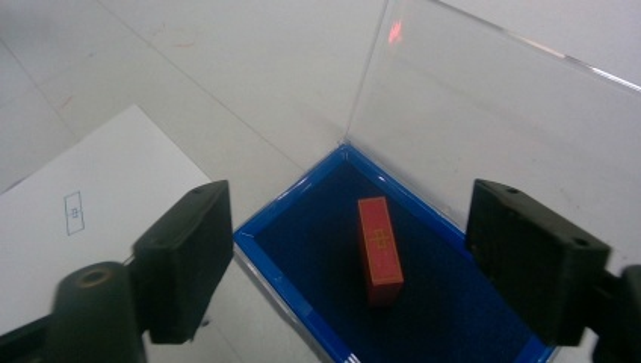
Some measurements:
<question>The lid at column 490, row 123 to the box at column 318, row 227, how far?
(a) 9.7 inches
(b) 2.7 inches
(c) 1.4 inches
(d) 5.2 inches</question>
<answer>d</answer>
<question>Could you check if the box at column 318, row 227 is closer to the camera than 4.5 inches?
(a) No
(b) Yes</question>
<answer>a</answer>
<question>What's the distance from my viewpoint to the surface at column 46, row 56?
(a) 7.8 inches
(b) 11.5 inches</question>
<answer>b</answer>
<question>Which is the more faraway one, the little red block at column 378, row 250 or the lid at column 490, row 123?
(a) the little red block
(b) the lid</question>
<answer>b</answer>
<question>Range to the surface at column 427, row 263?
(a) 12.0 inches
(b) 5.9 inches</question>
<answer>b</answer>
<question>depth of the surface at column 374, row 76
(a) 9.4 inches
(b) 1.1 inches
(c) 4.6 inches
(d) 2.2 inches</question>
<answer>a</answer>
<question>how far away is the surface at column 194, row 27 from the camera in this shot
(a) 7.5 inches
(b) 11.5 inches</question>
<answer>b</answer>
